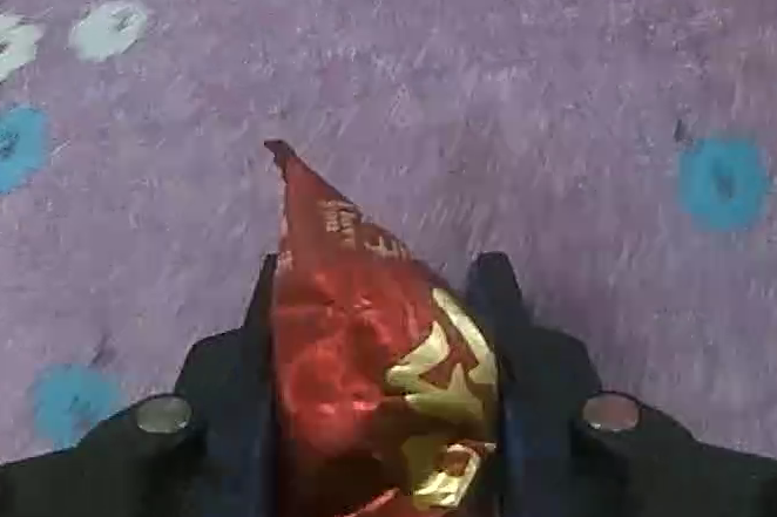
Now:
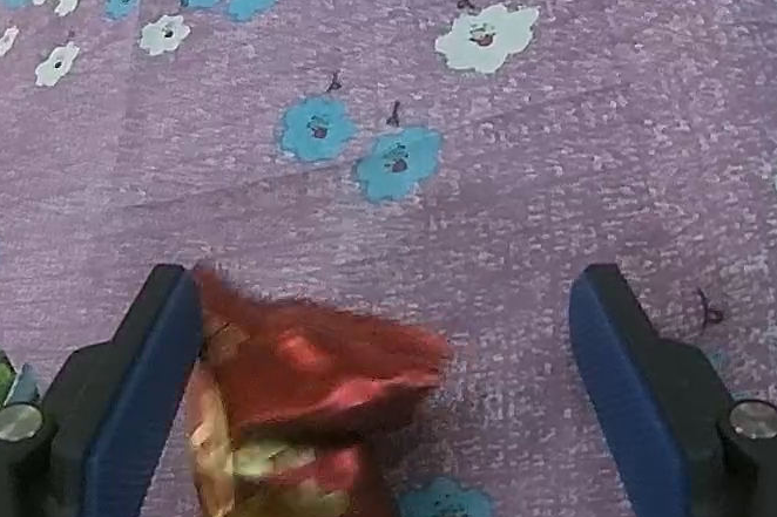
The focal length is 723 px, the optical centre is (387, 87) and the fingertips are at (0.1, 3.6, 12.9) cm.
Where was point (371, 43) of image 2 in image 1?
[154, 303]
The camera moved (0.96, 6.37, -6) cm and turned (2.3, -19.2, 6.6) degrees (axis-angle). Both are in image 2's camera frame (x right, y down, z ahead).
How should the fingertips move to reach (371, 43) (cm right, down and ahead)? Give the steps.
Same point in image 1: (154, 303)
Lens distortion: large, but it has little effect on this depth
With the camera's turn undone = (154, 303) rotated by (-2.3, 19.2, -6.6) degrees = (429, 336)
Parallax in y = 336 - 43 = 293 px
Pixels from centre = 336 - 87 = 249 px
Depth = (focal length * move down - pixels from centre * move ahead) / parallax = (723 * 6.37 - 249 * (-6)) / 293 = (4605.51 - (-1494)) / 293 = 6099.51 / 293 = 20.8 cm
Right of the camera = (x - centre x) * depth / focal length = (371 - 387) * 20.8 / 723 = -0.5 cm
Down from the camera = (y - centre y) * depth / focal length = (43 - 87) * 20.8 / 723 = -1.3 cm
From the fingertips = (right, down, depth) - fingertips = (-0.5, -1.3, 20.8) - (0.1, 3.6, 12.9) = (-0.6, -4.9, 7.9) cm
Between the fingers? no
